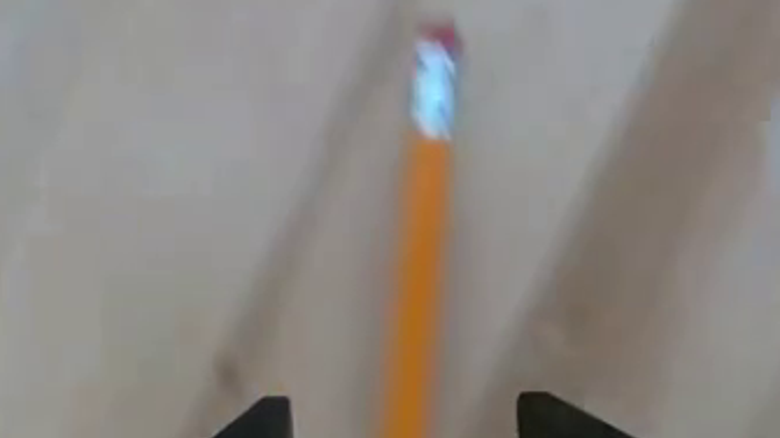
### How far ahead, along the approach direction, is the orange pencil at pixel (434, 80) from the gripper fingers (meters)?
0.049 meters.

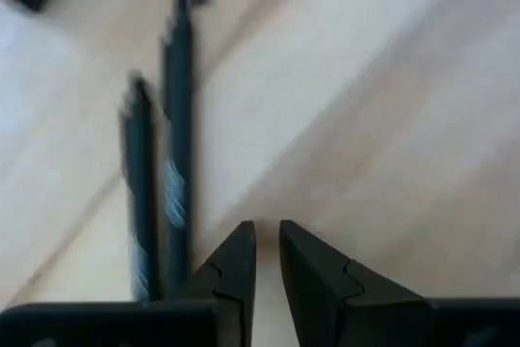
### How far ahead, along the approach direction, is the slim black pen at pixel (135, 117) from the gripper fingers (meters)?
0.007 meters.

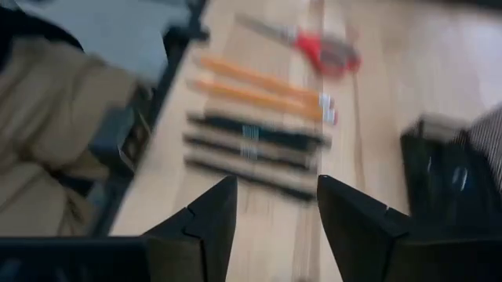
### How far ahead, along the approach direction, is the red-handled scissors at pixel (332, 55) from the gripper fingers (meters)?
0.273 meters.

